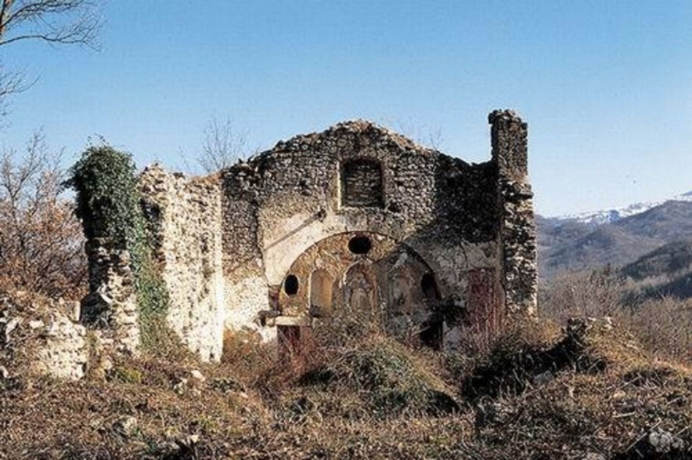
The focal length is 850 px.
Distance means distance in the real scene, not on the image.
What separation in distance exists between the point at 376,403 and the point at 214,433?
5.18 m

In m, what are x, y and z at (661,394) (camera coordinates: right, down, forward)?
(3.43, 1.79, 9.27)

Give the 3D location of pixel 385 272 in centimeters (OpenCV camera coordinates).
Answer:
(93, 101, 2027)

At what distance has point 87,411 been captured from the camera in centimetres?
1048

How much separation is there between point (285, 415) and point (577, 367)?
475 cm

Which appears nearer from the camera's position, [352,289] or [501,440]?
[501,440]

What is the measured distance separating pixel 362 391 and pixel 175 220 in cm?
517

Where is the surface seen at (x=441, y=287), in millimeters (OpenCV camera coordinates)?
(2259, 1364, 20156)

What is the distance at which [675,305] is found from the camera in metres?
68.5

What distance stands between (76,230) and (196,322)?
9068 mm

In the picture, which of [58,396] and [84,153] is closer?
[58,396]

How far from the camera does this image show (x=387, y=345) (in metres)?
15.7

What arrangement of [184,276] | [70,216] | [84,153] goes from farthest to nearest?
[70,216]
[184,276]
[84,153]

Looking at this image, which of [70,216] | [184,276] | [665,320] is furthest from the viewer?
[665,320]

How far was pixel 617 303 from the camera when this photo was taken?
5769 centimetres

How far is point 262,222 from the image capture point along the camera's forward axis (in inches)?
801

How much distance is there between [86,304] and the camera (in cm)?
1399

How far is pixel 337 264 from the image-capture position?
2028cm

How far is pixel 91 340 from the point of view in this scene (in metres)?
12.8

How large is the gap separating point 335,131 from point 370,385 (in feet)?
25.8

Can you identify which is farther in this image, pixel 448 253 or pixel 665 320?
pixel 665 320

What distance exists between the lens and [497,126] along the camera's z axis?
19.6 m

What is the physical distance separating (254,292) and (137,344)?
20.6 feet
